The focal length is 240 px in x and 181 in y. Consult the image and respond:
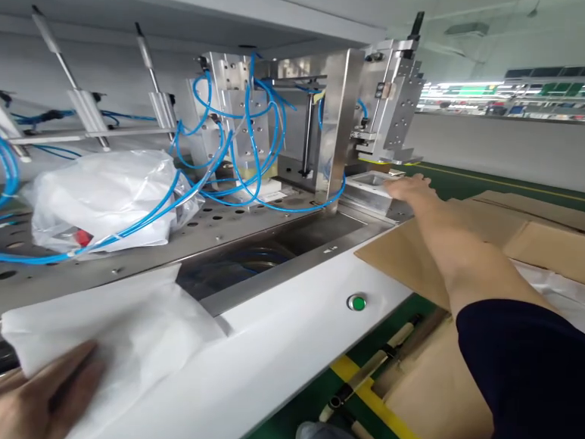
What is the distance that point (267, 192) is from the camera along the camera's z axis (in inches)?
22.17

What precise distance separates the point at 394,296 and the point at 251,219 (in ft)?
1.079

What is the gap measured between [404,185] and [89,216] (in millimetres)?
586

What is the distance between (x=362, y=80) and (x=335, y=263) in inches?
18.81

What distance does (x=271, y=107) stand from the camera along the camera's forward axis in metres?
0.459

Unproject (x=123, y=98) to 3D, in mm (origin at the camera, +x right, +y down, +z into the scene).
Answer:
(-475, -451, 649)

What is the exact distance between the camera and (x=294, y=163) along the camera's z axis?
0.874m

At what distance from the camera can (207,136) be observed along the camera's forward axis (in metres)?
0.507

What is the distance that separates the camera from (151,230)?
0.412m

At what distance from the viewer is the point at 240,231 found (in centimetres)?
44.5

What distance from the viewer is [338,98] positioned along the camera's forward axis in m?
0.377

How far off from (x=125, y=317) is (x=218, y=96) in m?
0.496

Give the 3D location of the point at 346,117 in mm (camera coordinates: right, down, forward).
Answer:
(95, -239, 410)

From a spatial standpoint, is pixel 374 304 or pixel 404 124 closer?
pixel 374 304

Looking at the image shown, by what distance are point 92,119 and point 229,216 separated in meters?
0.420

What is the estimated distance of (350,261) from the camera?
16.76 inches

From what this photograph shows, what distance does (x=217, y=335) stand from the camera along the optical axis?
287mm

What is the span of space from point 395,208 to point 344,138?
0.917 feet

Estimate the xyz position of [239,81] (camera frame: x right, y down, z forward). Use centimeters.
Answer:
(-10.4, -35.4, 44.7)
